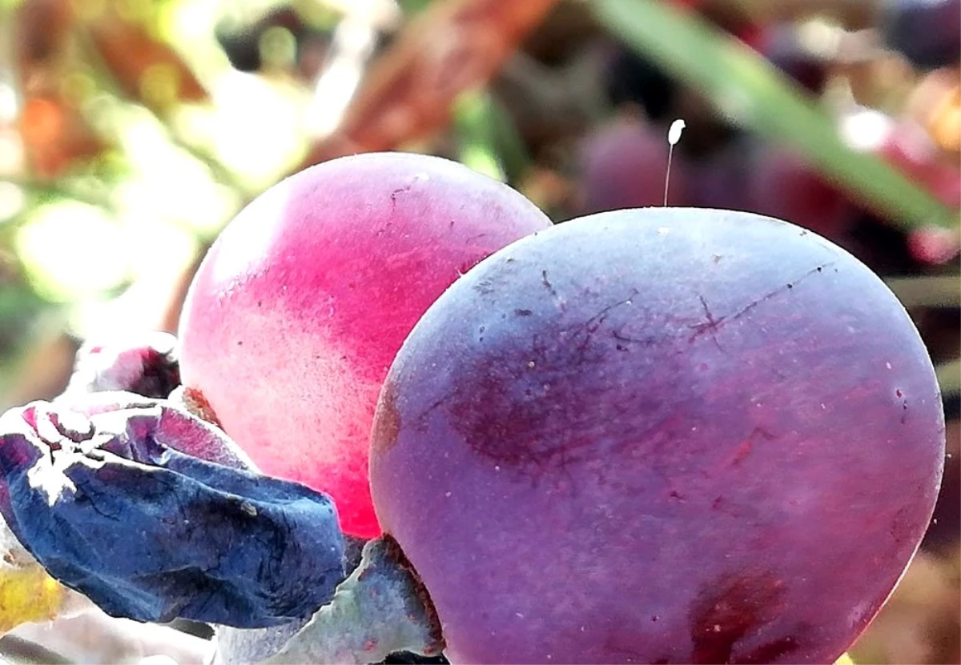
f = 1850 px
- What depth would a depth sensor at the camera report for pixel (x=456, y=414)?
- The depth is 79 millimetres.
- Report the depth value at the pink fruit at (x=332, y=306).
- 85 millimetres, roughly.
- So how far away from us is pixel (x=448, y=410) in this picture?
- 79 millimetres or so.
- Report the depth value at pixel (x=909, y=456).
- Close to 78 millimetres.
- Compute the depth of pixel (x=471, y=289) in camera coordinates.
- 80 millimetres.
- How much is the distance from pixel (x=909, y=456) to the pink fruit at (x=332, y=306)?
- My estimate is 27 millimetres.
